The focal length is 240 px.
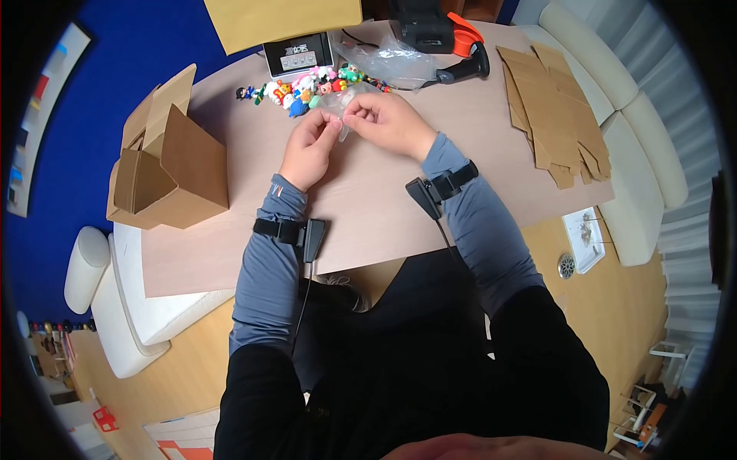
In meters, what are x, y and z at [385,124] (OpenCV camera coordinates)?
(0.025, -0.146, 0.302)

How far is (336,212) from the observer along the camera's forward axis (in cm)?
40.3

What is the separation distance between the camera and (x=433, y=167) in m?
0.32

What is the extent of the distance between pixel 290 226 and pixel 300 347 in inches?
13.26

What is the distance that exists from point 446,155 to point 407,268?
1.221 ft

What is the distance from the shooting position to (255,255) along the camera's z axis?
1.050ft

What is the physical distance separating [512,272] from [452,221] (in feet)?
0.40

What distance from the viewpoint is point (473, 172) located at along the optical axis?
0.998ft

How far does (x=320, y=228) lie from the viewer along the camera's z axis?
1.187 feet

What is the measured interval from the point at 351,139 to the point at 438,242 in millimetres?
240

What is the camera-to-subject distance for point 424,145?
30.6 centimetres

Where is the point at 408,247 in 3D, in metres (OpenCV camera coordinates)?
(0.069, 0.030, 0.391)

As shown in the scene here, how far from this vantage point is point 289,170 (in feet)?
1.06

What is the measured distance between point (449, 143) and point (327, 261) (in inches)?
10.73

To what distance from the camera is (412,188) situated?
35.7 centimetres

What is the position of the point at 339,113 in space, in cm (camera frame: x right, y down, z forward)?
(-4.2, -17.8, 32.8)

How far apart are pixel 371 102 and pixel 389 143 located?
6.7cm

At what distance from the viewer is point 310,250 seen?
14.19 inches
